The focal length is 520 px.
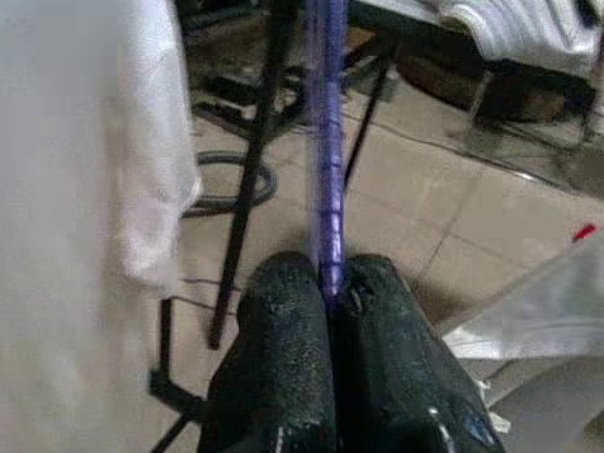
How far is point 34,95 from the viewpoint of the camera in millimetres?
319

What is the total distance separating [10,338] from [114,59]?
26.7 centimetres

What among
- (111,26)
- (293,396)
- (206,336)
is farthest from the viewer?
(206,336)

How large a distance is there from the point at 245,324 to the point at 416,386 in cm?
2.6

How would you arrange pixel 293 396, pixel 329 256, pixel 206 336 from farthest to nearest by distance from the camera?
pixel 206 336, pixel 329 256, pixel 293 396

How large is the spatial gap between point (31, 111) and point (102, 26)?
0.241 ft

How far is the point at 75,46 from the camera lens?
307mm

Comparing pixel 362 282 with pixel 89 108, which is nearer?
pixel 362 282

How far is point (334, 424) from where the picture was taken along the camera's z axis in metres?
0.062

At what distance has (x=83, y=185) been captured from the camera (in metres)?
0.368

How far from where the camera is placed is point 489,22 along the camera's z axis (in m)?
0.447

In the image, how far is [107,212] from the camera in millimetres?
388

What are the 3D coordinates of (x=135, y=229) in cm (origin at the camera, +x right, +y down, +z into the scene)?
(-13.2, 0.2, 40.1)

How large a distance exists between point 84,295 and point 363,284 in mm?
405

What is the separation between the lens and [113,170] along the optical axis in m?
0.368

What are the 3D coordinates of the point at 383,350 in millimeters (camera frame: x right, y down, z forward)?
(10, 16, 65)

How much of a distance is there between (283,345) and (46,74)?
31.0cm

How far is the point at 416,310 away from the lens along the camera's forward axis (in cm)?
7.3

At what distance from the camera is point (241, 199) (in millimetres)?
865

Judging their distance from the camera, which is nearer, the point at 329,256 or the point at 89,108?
the point at 329,256

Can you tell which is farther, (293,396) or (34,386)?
(34,386)

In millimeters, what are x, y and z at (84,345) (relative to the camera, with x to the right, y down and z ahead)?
(-203, 112, 469)
